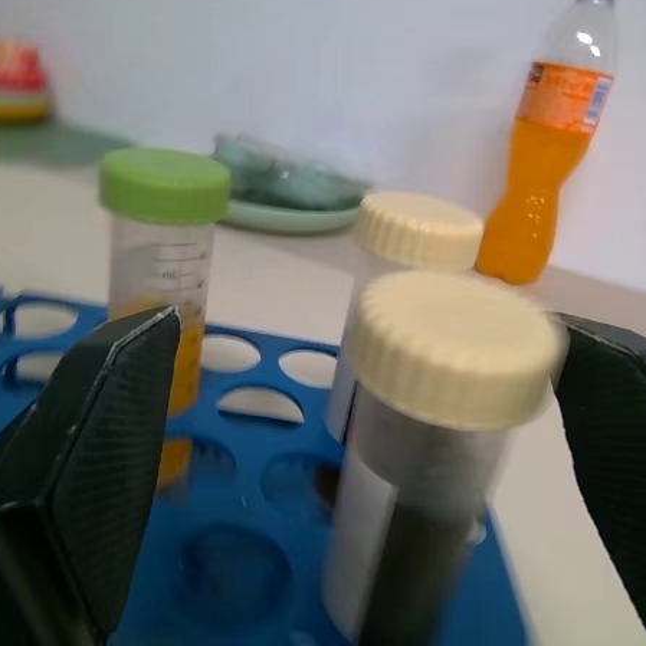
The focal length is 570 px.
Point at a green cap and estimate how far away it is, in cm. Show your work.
Location: (160, 186)
Endpoints: (101, 186), (229, 186)
Span in the image = 229 − 101 = 128 px
Physical span ≈ 3.1 cm
Depth = focal length × physical span / span in the image = 570 × 3.1 / 128 = 13.8 cm
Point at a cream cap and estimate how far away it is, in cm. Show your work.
Location: (451, 350)
Endpoints: (352, 325), (552, 375)
Span in the image = √((552 − 352)² + (375 − 325)²) = 206 px
Physical span ≈ 2.9 cm
Depth = focal length × physical span / span in the image = 570 × 2.9 / 206 = 8.0 cm
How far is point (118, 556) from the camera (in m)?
0.071
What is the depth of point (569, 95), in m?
0.429
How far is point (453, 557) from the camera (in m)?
0.100
